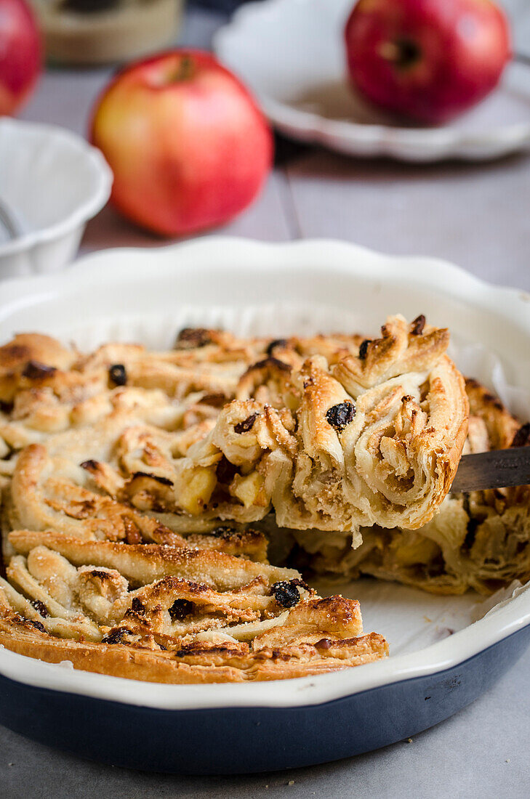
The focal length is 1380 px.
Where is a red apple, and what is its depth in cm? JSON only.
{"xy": [182, 142], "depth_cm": 63.3}
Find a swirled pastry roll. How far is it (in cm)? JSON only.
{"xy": [335, 439], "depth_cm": 41.3}
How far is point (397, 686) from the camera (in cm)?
37.9
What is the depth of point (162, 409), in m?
0.476
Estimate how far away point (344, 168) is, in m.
0.729
